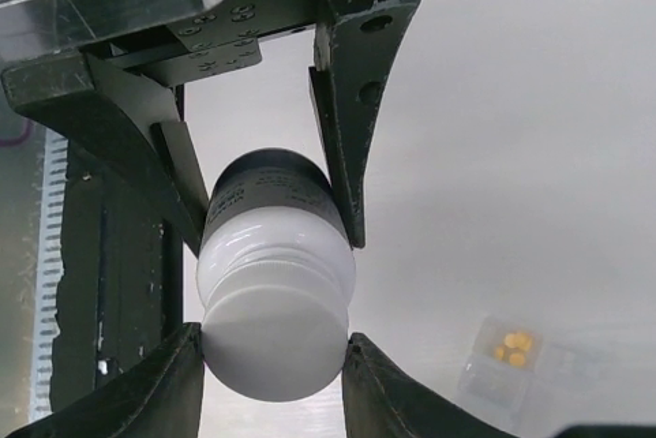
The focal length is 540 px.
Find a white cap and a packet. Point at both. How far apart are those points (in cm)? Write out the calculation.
White cap: pixel (273, 336), depth ≈ 13.6 cm
Packet: pixel (518, 367), depth ≈ 36.2 cm
Difference in the image plane ≈ 16.9 cm
Depth difference = 36.2 − 13.6 = 22.6 cm
Distance = √(difference in the image plane² + depth difference²) = √(16.9² + 22.6²) = 28.2 cm
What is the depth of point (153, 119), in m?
0.171
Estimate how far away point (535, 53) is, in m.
0.406
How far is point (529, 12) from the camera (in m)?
0.415
